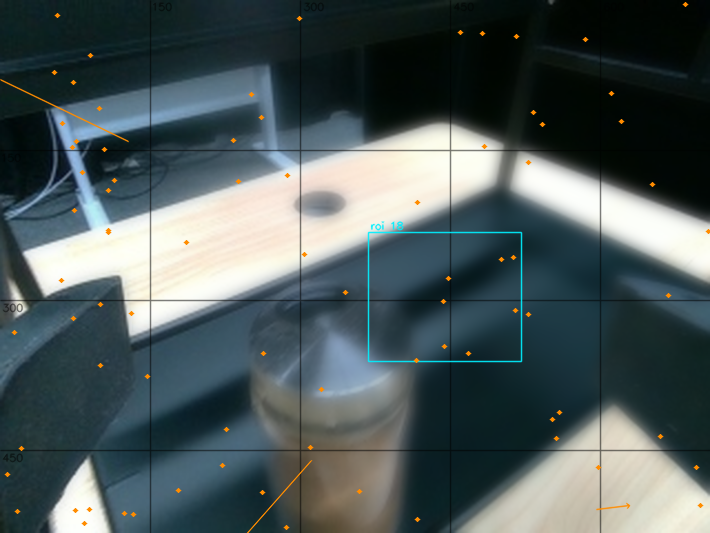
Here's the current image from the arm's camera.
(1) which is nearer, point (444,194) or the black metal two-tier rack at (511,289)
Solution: The black metal two-tier rack at (511,289).
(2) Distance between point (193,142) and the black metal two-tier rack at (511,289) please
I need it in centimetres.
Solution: Approx. 217.6 cm.
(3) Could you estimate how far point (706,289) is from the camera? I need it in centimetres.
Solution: Approx. 32.8 cm.
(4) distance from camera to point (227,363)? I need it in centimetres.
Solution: Approx. 26.8 cm.
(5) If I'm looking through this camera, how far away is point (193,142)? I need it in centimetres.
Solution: Approx. 223.0 cm.
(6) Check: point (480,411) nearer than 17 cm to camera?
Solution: No.
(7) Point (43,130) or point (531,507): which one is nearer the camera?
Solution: Point (531,507).
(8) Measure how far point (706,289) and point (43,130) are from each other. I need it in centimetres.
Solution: Approx. 204.3 cm.
